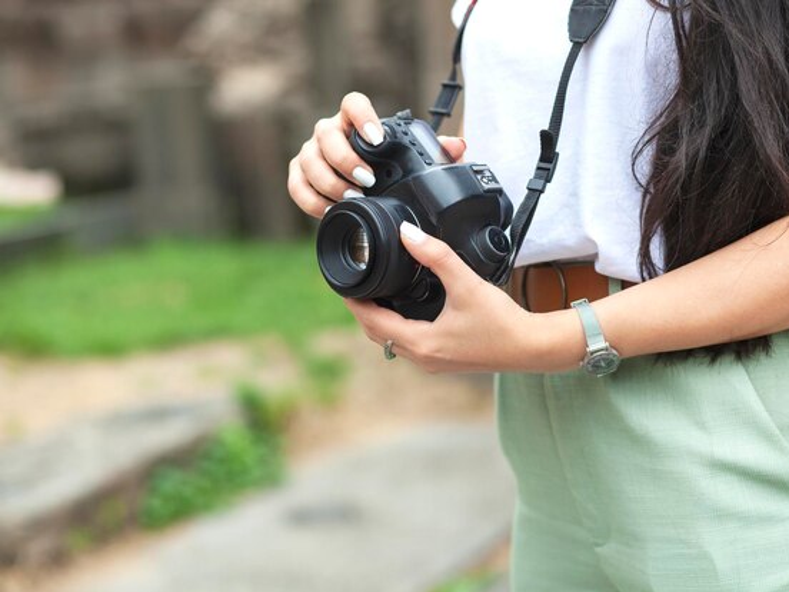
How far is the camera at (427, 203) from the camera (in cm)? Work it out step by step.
Opposite edges: (410, 112), (410, 318)
Physical span ~ 14.3 cm
Span in pixels = 318 - 112 = 206 px
Focal length ~ 2050 px
Depth = focal length * physical span / span in pixels = 2050 * 14.3 / 206 = 142.3 cm
